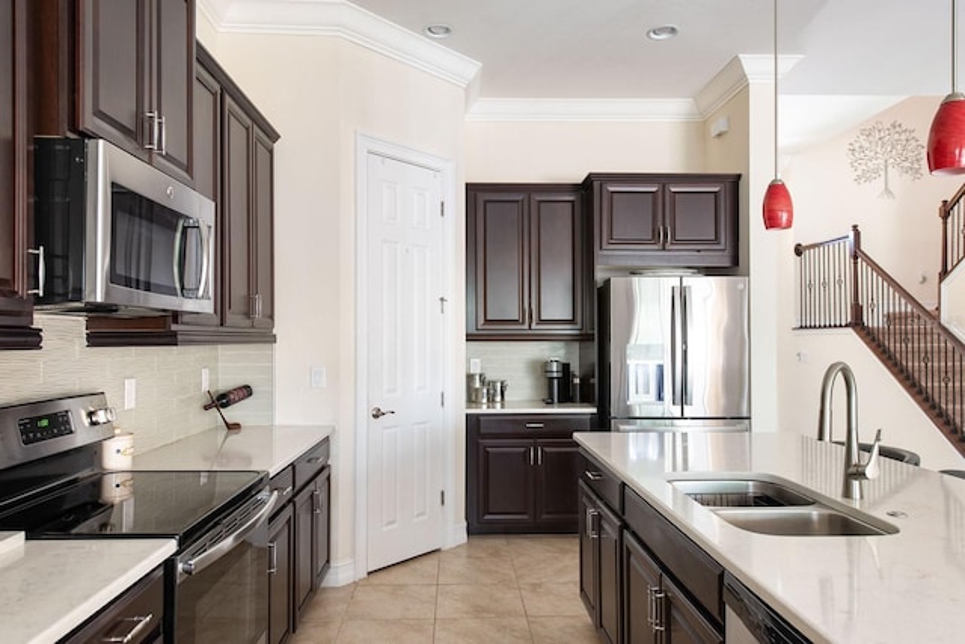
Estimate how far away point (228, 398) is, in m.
3.227
